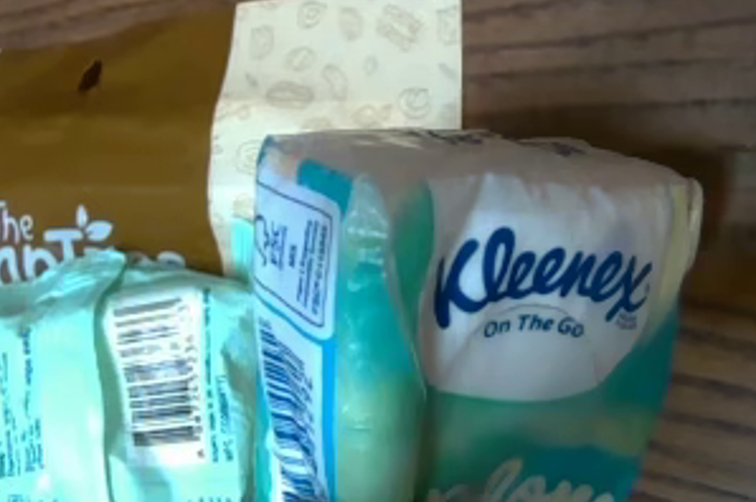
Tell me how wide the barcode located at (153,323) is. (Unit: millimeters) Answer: I'd estimate 14mm.
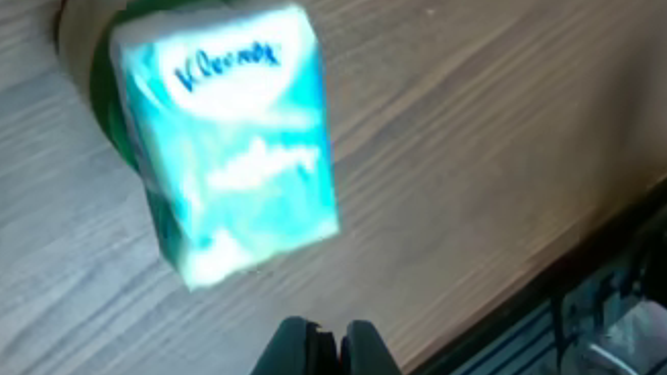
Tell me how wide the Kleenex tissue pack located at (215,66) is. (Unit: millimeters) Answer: I'd estimate 53mm.
